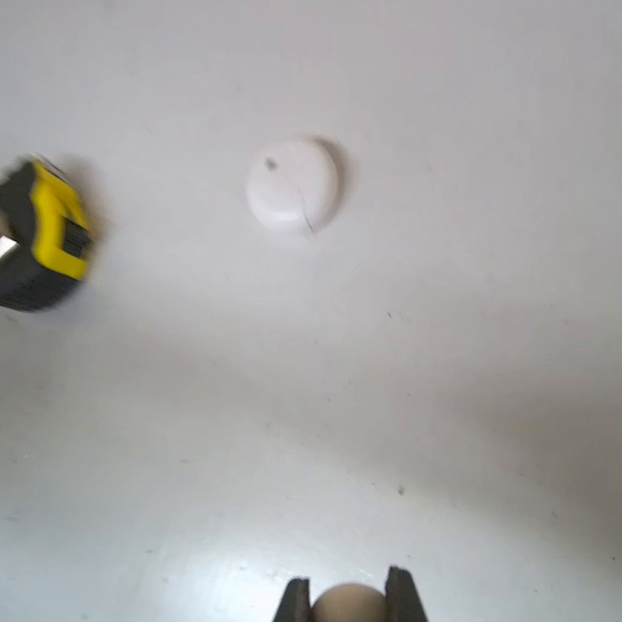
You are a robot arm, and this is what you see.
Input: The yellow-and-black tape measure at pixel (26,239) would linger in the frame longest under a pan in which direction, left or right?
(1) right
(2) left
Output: 2
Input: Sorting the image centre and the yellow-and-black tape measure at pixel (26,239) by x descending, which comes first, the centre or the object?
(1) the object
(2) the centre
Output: 2
